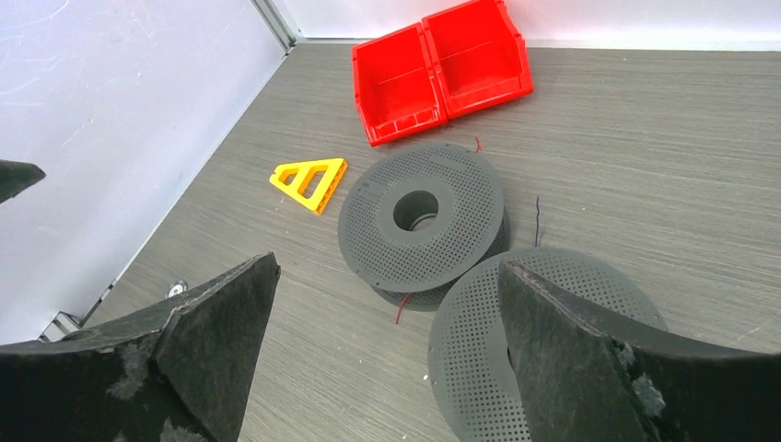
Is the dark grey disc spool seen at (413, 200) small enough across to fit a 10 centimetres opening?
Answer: No.
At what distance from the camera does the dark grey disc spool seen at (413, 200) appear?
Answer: 48.4 centimetres from the camera.
